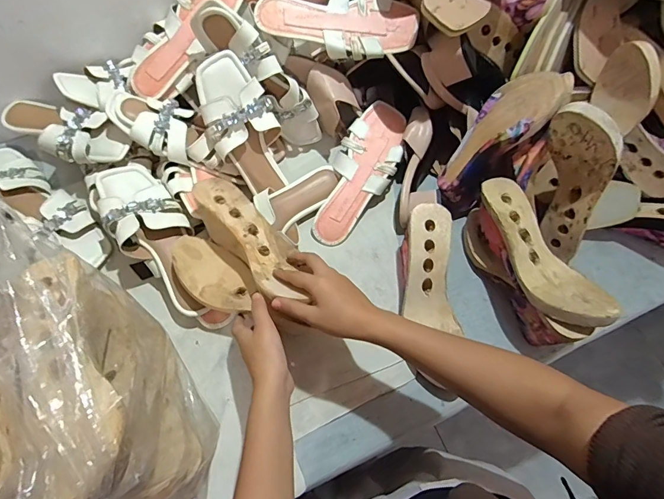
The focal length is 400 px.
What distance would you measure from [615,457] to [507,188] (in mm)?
379

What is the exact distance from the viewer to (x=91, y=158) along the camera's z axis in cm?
58.3

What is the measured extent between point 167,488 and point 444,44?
65.3 cm

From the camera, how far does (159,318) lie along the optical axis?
1.868ft

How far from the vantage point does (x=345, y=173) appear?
64.1 centimetres

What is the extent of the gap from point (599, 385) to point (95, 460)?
4.821ft

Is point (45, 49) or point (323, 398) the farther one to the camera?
point (45, 49)

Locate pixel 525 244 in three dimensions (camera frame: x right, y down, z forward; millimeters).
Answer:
(264, -7, 553)

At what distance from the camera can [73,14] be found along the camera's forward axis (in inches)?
22.86

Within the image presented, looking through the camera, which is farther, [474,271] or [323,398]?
[474,271]

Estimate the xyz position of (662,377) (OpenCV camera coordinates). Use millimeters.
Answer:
(1036, 399, 1271)

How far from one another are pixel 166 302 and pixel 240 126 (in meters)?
0.275

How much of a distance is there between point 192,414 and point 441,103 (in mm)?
565

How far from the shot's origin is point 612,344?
1.334m

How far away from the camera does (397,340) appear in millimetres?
421

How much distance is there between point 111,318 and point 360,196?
0.382 metres

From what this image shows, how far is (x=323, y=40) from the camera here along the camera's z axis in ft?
1.925

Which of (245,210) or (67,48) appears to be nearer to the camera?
(245,210)

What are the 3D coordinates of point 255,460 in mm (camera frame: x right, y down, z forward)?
(-70, 193, 371)

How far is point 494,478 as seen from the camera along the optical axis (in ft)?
1.715

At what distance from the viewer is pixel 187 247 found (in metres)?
0.546
